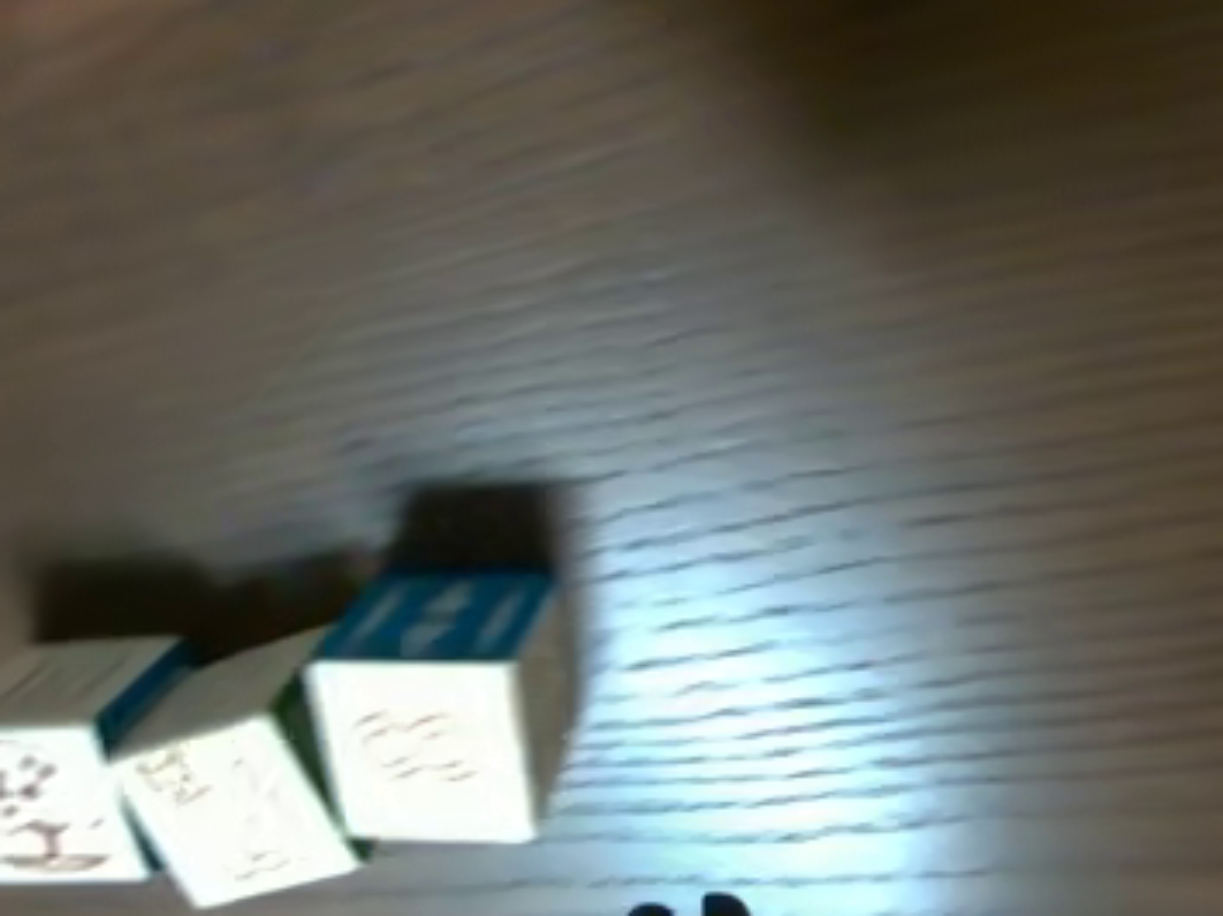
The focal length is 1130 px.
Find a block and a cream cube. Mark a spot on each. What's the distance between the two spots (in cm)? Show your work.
Block: pixel (443, 672), depth ≈ 15.3 cm
Cream cube: pixel (12, 755), depth ≈ 16.9 cm
Difference in the image plane ≈ 7.0 cm
Depth difference = 16.9 - 15.3 = 1.6 cm
Total distance = √(difference in the image plane² + depth difference²) = √(7.0² + 1.6²) = 7.2 cm
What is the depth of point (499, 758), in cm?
15.8
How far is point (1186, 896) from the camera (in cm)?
18.9
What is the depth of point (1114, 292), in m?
0.151
